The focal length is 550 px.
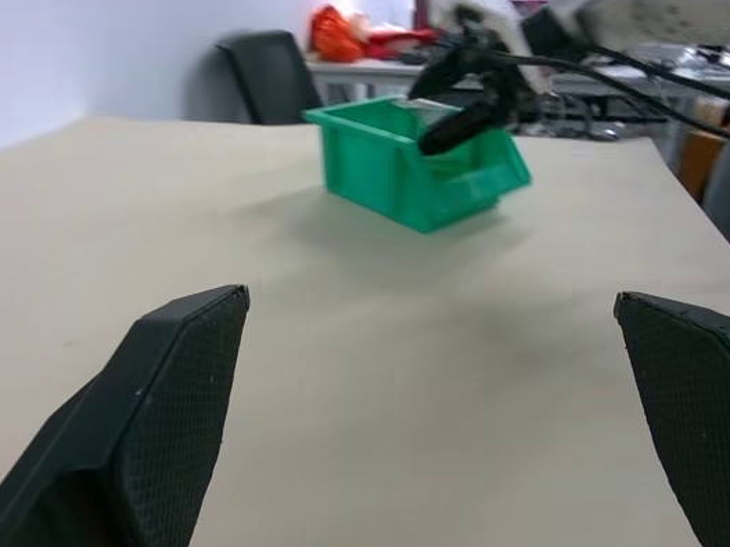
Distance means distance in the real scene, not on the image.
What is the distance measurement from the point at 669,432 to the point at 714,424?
0.01m

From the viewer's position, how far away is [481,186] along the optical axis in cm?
44.8

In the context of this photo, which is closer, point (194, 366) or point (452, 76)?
point (194, 366)

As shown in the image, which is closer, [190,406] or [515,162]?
[190,406]

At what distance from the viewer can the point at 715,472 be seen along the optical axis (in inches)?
2.74

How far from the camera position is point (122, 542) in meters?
0.06

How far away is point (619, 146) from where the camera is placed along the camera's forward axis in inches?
26.92

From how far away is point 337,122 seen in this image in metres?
0.47

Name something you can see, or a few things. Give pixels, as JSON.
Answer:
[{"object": "black chair", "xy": [273, 75]}]

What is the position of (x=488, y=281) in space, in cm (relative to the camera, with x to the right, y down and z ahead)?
(9.0, 0.6, 39.4)

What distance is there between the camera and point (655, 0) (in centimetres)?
32.3

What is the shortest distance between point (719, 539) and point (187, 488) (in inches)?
2.78

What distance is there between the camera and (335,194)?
0.54 m

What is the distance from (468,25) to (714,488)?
1.217 ft

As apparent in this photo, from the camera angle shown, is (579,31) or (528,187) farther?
(528,187)

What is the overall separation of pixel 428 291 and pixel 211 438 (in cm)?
30.8

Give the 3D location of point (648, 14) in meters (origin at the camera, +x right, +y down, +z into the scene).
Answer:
(0.179, -0.164, 0.332)

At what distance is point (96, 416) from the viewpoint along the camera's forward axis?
0.06 meters
